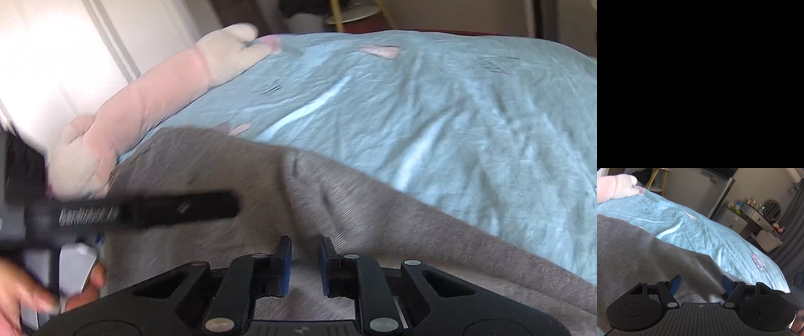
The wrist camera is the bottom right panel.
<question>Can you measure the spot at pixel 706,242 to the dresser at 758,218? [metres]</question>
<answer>1.34</answer>
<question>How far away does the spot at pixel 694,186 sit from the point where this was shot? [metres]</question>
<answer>1.42</answer>
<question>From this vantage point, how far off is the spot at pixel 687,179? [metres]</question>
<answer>1.34</answer>
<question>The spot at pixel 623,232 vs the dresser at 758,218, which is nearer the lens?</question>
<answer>spot at pixel 623,232</answer>
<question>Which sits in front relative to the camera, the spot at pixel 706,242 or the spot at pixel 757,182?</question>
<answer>spot at pixel 706,242</answer>
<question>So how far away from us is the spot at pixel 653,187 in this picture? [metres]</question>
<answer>1.28</answer>
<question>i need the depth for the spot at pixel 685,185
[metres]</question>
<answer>1.42</answer>
